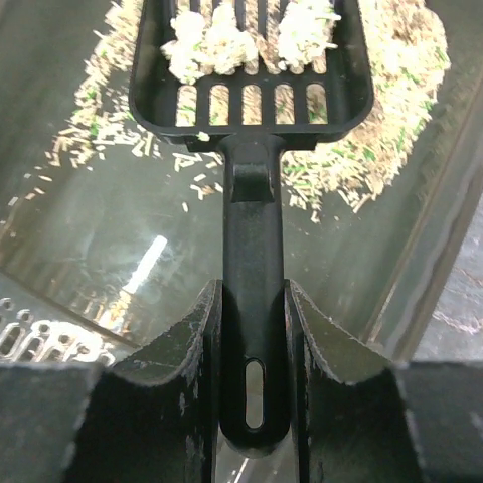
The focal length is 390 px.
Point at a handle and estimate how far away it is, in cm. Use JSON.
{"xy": [254, 332], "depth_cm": 12.7}
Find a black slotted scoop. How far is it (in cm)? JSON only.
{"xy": [252, 148], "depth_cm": 15.0}
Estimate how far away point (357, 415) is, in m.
0.049
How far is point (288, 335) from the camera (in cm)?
12.1
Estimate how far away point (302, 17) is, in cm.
19.1
